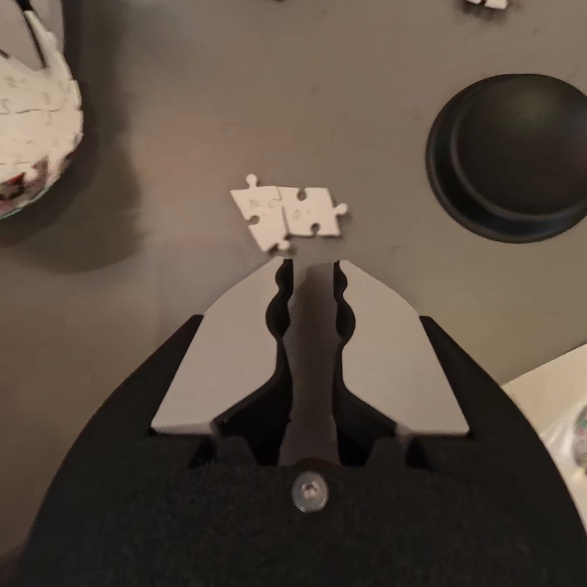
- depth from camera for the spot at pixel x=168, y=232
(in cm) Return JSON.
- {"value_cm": 17.0}
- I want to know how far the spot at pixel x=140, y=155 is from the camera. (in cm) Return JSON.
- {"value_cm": 17.4}
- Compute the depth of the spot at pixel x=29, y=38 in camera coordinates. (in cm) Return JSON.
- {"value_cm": 14.8}
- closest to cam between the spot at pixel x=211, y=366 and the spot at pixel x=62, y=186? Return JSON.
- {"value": "spot at pixel x=211, y=366"}
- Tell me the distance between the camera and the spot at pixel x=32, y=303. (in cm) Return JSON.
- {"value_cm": 17.7}
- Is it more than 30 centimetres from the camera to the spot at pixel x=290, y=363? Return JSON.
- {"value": false}
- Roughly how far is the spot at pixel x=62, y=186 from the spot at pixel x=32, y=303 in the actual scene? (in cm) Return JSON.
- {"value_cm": 6.8}
